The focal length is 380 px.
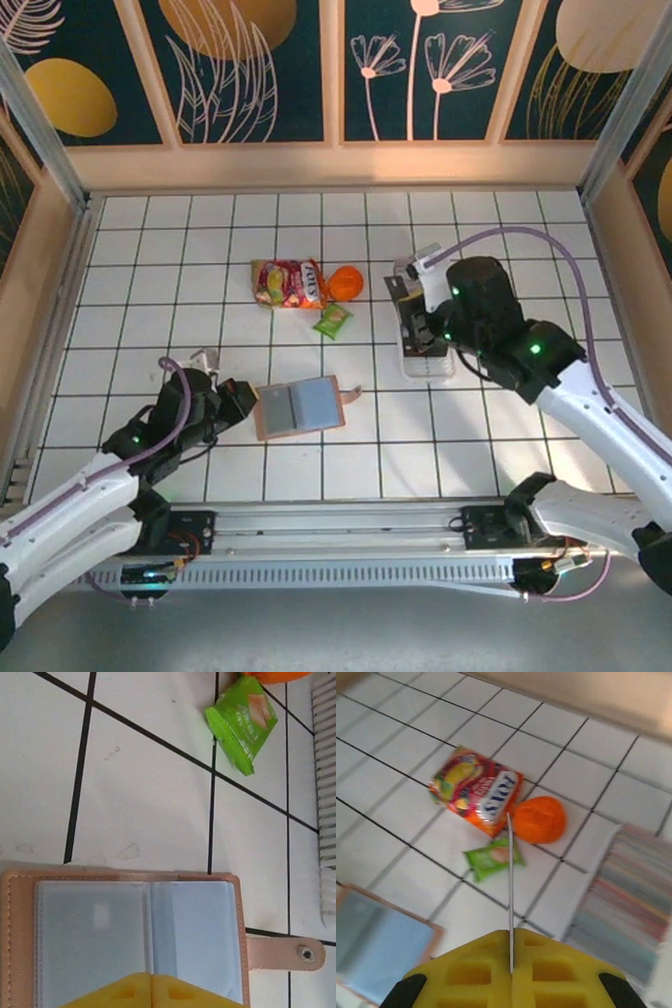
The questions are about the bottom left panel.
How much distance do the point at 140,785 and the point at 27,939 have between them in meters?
0.102

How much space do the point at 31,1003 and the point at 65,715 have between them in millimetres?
127

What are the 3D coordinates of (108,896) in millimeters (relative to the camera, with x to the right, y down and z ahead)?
(-27, 25, 168)

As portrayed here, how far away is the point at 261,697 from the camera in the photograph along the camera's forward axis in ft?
0.943

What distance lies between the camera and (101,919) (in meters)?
0.163

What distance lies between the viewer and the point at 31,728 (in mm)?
164

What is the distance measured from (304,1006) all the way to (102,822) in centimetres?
22.6

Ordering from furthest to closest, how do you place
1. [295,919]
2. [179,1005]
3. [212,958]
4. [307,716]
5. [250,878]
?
[307,716] > [295,919] > [250,878] > [212,958] > [179,1005]

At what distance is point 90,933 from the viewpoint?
0.519 ft

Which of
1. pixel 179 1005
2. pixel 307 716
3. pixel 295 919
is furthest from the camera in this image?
pixel 307 716

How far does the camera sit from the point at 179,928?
197 millimetres

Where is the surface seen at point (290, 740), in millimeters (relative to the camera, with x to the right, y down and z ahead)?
(108, -88, 348)

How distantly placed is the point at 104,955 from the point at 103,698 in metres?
0.128

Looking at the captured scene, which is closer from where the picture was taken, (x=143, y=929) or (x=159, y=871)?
(x=143, y=929)

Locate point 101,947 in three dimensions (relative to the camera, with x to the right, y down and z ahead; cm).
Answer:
(-2.9, 4.7, 16.1)

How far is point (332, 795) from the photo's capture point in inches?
14.06

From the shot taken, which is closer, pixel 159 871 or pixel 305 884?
pixel 159 871

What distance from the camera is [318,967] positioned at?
0.245 meters

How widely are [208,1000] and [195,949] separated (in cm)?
13.0

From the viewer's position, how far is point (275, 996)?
0.886 feet

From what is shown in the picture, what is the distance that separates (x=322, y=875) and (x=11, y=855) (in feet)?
0.930

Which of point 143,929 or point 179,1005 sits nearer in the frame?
point 179,1005

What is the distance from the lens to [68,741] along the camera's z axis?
0.582 feet
